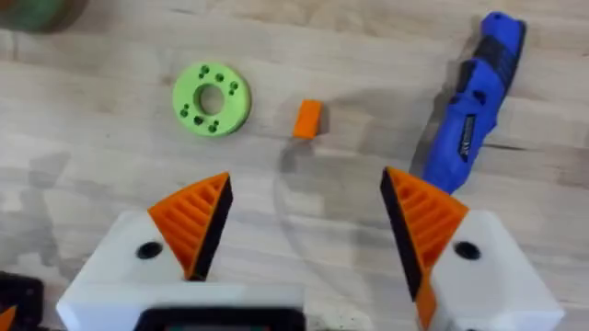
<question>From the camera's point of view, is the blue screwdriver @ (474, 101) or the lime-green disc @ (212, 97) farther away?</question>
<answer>the lime-green disc</answer>
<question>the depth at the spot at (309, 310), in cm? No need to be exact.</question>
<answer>43 centimetres</answer>
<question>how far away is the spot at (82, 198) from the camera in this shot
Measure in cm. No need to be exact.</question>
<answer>44 centimetres</answer>
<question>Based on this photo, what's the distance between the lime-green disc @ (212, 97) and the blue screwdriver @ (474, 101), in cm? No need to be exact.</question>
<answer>29 centimetres</answer>
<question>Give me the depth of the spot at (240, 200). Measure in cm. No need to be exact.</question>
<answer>42 centimetres</answer>
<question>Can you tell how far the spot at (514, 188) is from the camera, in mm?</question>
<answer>393 millimetres</answer>
